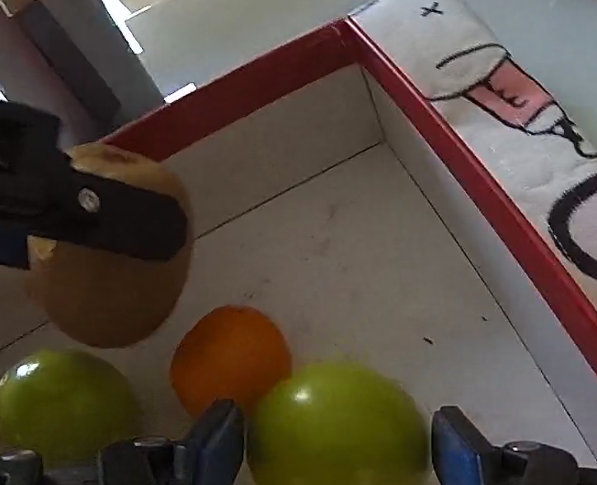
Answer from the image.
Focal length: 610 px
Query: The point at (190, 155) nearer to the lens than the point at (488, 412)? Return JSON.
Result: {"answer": false}
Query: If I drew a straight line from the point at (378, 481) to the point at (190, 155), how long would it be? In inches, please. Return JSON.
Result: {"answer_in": 6.1}
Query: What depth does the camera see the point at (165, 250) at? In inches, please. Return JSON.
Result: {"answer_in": 6.4}
